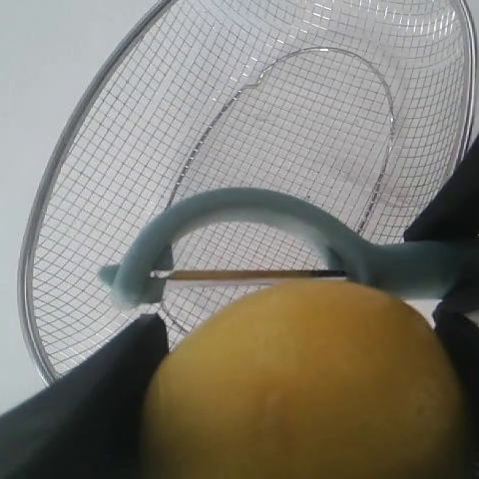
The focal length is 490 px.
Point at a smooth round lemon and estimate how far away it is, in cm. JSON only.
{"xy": [312, 379], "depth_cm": 8.0}
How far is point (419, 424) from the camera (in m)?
0.079
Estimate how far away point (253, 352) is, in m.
0.083
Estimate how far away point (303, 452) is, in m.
0.076
